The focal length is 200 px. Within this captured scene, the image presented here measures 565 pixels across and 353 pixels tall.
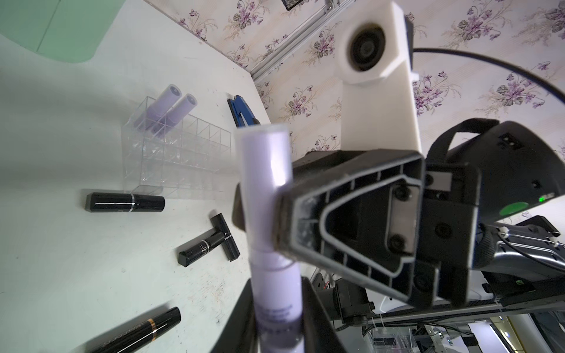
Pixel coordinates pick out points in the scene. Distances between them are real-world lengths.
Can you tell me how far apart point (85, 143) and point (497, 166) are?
392 millimetres

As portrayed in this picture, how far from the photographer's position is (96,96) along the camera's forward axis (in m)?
0.266

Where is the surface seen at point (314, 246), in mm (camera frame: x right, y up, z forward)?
(11, -21, 61)

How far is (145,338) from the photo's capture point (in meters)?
0.195

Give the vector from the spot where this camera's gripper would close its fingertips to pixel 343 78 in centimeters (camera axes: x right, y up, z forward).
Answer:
(4.1, 10.7, 3.0)

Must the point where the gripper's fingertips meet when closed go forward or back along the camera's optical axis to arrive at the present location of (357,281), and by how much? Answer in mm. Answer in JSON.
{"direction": "back", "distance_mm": 21}

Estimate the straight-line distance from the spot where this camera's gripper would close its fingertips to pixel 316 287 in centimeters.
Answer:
51.2

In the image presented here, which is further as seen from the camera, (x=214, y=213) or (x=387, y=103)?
(x=214, y=213)

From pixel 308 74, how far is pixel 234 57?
0.294 metres

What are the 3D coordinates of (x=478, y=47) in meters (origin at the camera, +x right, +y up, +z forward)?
(0.596, 0.355, 0.591)

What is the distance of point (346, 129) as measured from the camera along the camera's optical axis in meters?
0.132

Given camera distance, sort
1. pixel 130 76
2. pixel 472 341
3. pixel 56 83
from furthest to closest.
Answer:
pixel 472 341 > pixel 130 76 > pixel 56 83

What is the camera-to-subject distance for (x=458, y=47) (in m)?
0.609

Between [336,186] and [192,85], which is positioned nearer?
[336,186]

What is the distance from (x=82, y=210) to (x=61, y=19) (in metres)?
0.191

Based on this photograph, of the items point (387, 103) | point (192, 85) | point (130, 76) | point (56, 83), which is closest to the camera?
point (387, 103)

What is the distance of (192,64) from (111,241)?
418mm

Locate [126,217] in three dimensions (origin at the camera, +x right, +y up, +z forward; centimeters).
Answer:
(-18.5, -4.9, 23.9)

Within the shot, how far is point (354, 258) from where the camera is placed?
0.241 feet

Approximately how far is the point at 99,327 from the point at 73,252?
0.070m

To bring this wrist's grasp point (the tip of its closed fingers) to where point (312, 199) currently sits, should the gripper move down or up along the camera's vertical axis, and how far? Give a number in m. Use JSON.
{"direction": "up", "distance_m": 0.043}

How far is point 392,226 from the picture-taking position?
0.095m

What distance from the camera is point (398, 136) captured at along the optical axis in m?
0.117

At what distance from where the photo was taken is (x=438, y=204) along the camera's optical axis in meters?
0.100

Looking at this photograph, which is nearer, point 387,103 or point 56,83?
point 387,103

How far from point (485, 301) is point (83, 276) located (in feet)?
1.794

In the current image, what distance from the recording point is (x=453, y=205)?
0.318 ft
